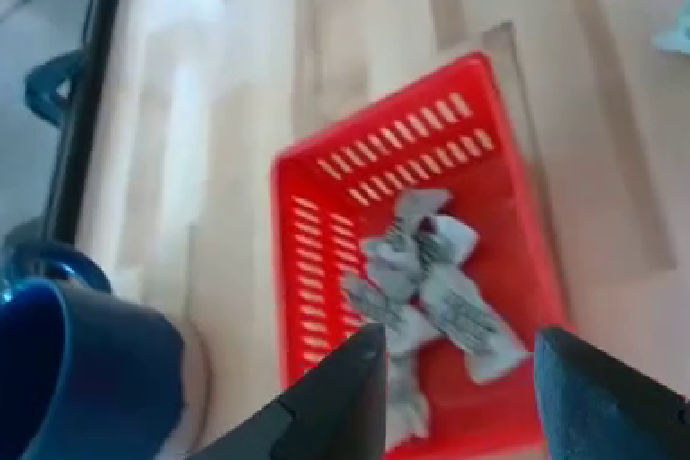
Q1. If you guide a person facing the camera toward the dark blue mug by clock directions, with 12 straight ahead, is it closer to 9 o'clock or 3 o'clock?
A1. 3 o'clock

Q2. Pushed sideways the short way to the frame's border, which border does the dark blue mug hit, left or right?
A2. left

